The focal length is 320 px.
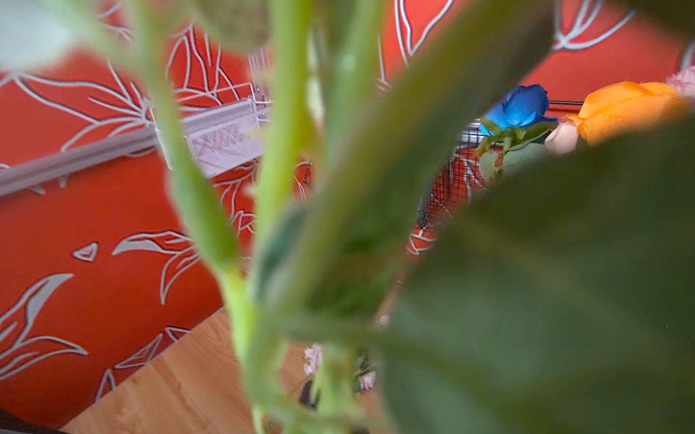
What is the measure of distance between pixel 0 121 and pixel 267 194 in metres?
0.68

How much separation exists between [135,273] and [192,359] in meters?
0.21

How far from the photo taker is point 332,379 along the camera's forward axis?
3.19 inches

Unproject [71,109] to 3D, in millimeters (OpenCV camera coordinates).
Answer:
(-485, -177, 531)

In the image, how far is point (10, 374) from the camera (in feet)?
1.79

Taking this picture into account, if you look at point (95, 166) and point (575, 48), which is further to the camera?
point (95, 166)

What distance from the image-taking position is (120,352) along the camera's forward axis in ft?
2.25

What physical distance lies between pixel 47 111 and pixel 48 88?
36 mm

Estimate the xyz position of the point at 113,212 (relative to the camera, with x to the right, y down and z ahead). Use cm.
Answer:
(-47.1, -0.9, 61.7)

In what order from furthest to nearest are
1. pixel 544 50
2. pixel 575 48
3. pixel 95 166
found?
pixel 95 166, pixel 575 48, pixel 544 50

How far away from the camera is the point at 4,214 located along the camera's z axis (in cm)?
49.3

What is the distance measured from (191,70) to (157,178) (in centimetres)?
23.2

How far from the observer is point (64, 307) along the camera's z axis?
588mm

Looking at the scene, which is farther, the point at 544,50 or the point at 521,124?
the point at 521,124

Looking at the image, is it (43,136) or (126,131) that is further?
(126,131)

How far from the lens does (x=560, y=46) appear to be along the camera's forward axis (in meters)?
0.43

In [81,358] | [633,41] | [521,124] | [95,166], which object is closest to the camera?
[521,124]

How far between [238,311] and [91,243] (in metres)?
0.71

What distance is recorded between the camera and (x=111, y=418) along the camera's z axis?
584 mm

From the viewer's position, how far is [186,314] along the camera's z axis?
31.21 inches

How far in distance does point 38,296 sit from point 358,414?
29.33 inches

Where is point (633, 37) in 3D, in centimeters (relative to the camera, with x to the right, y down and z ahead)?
(32.4, -19.2, 38.5)

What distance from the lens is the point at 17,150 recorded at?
48.8 centimetres
